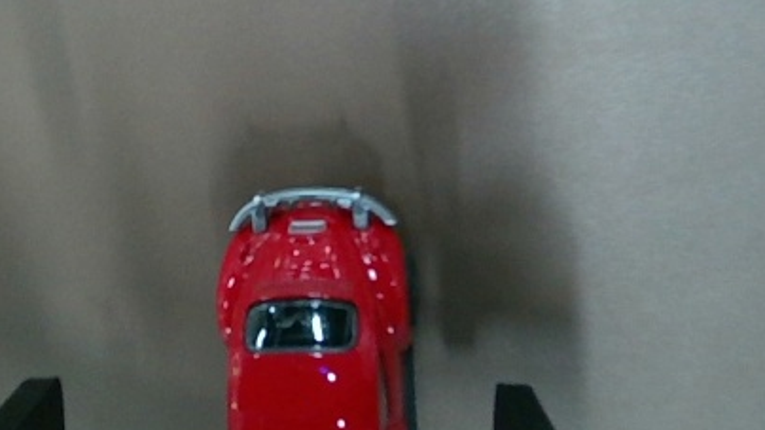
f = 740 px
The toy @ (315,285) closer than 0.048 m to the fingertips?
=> Yep
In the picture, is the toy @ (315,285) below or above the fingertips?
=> Above
